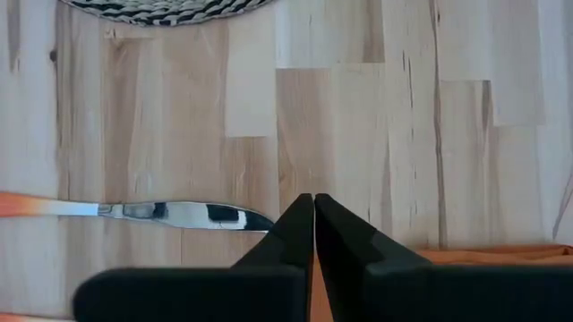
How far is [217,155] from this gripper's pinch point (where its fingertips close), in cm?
13.4

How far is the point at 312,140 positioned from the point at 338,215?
0.15 metres

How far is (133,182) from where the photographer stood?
0.726 feet

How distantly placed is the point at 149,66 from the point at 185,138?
0.06 m

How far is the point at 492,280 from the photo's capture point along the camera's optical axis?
0.115 ft

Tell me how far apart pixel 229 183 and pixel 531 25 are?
0.918 ft

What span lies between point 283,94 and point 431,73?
12.1 centimetres

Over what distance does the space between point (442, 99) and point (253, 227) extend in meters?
0.18

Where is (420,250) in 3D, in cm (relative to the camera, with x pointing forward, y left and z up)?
(22.9, -10.6, -7.1)

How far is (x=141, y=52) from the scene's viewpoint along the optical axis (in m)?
0.22

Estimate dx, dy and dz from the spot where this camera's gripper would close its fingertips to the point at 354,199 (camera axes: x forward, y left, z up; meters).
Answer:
(0.120, -0.044, -0.011)

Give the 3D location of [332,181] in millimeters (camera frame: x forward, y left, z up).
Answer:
(229, -37, -16)

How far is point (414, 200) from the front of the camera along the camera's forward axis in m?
0.23

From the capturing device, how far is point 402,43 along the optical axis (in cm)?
23.5

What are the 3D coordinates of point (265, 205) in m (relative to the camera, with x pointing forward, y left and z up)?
(0.226, 0.015, -0.034)

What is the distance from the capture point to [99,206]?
0.717 ft

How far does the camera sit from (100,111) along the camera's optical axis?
0.22m

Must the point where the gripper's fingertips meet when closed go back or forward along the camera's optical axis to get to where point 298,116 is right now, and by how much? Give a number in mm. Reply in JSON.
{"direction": "forward", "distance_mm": 120}

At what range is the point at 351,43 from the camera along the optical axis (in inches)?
9.16

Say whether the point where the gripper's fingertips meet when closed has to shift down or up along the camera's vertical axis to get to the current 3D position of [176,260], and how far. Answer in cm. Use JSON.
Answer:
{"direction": "down", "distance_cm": 5.7}

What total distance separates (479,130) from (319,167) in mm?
135

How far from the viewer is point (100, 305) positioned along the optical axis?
0.04m
